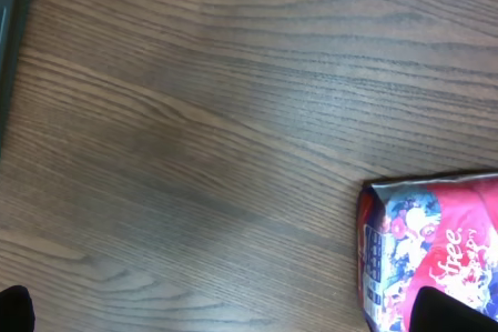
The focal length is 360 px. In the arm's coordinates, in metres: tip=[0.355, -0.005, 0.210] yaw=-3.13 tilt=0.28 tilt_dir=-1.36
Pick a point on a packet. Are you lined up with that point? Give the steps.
Packet: pixel (456, 233)
Where the gripper would land: (228, 174)
Offset right in the image ≈ 0.160 m
Offset up in the image ≈ -0.028 m
Image right, in the arm's axes = (cos(yaw), sin(yaw)) = (cos(-3.13), sin(-3.13)) = (-1.000, -0.012)
Image up, in the arm's axes = (-sin(yaw), cos(yaw)) = (0.012, -1.000)
Move = offset right × image right + offset up × image up = 0.160 × (-1.000, -0.012) + (-0.028) × (0.012, -1.000) = (-0.160, 0.026) m
Goal = tip + move = (0.355, -0.005) + (-0.160, 0.026) = (0.195, 0.021) m
Distance to move = √((-0.160)² + 0.026²) = 0.162 m
Lined up (within 0.02 m)? 0.162 ≥ 0.02, so no
